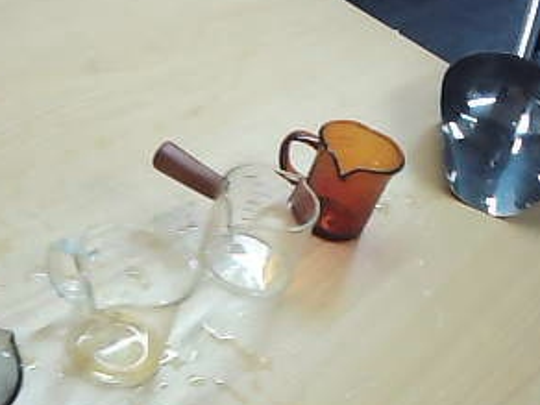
For this image, is pixel <128, 391> less than 260 mm away from the camera?
nope
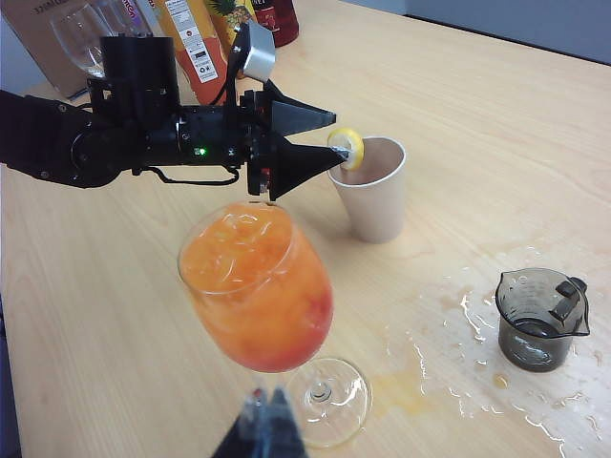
For this image, is pixel <437, 102> less than 1300 mm away from the camera?
yep
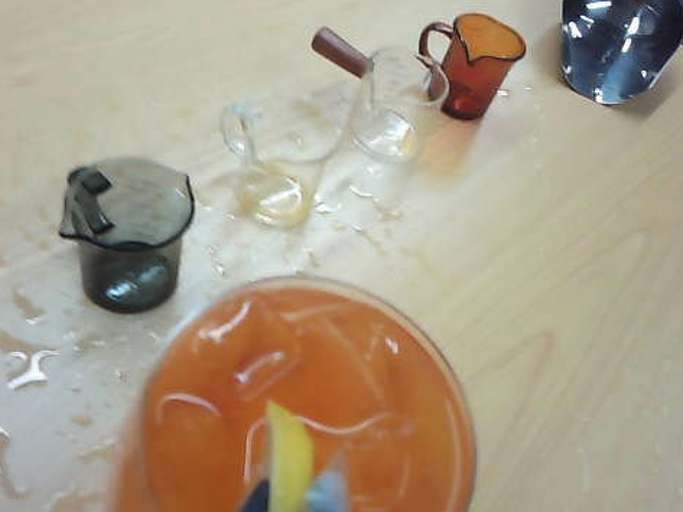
For this image, is pixel <524, 381> less than 700 mm away from the camera?
yep
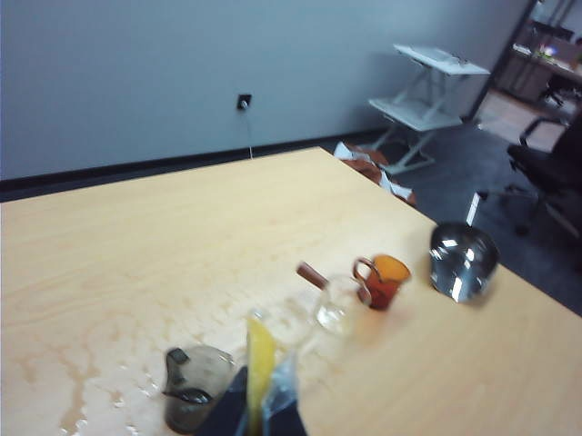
For this image, is pixel <415, 203> less than 1200 mm away from the camera?
nope
